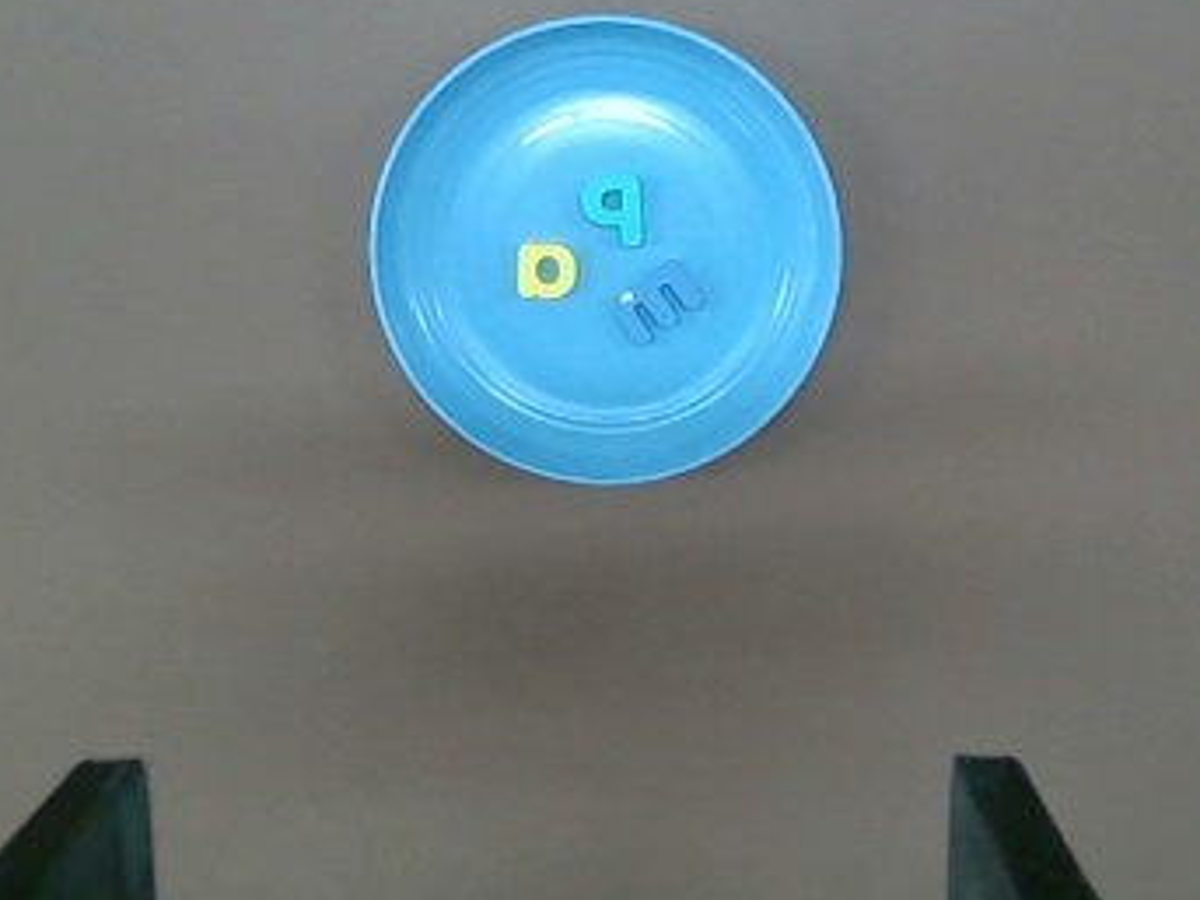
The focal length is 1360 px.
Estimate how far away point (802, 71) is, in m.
0.585
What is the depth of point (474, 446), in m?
0.607
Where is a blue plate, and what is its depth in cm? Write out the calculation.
Location: (603, 208)
Edges: (372, 250), (841, 250)
Span in pixels = 841 − 372 = 469 px
Physical span ≈ 19.7 cm
Distance from the camera = focal length × physical span ÷ span in pixels = 1360 × 19.7 ÷ 469 = 57.1 cm
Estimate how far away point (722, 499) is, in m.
0.609
